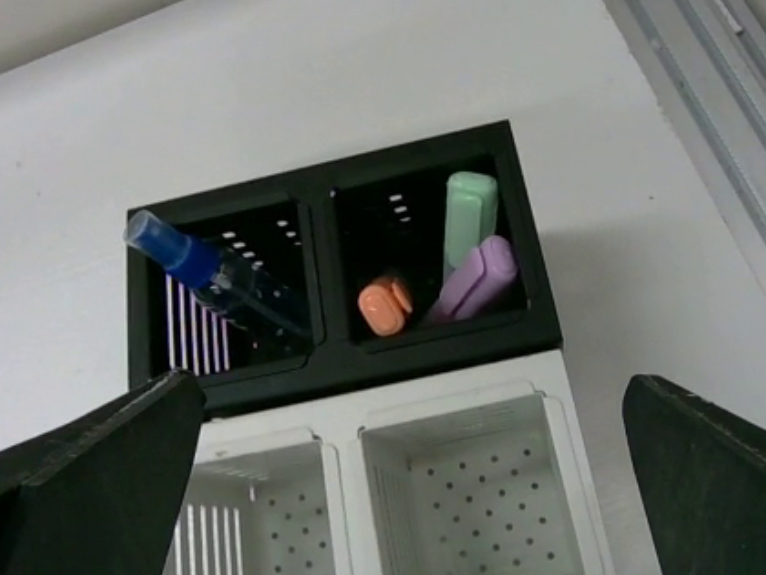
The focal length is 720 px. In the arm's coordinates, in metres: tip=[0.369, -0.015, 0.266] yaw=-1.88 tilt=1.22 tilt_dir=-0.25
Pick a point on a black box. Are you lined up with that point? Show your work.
Black box: at (331, 227)
Going straight down, the gripper lands at: (493, 491)
Offset right in the picture ≈ -0.060 m
Offset up in the picture ≈ 0.105 m
Picture right, in the arm's axes = (cos(yaw), sin(yaw)) = (cos(-1.88), sin(-1.88)) = (-0.304, -0.953)
Picture up, in the arm's axes = (-sin(yaw), cos(yaw)) = (0.953, -0.304)
Move = offset right · picture right + offset up · picture up = -0.060 · (-0.304, -0.953) + 0.105 · (0.953, -0.304) = (0.118, 0.025) m
Goal = tip + move = (0.369, -0.015) + (0.118, 0.025) = (0.487, 0.010) m
Length of the move = √(0.118² + 0.025²) = 0.121 m
Lined up (within 0.02 m)? 0.121 ≥ 0.02, so no
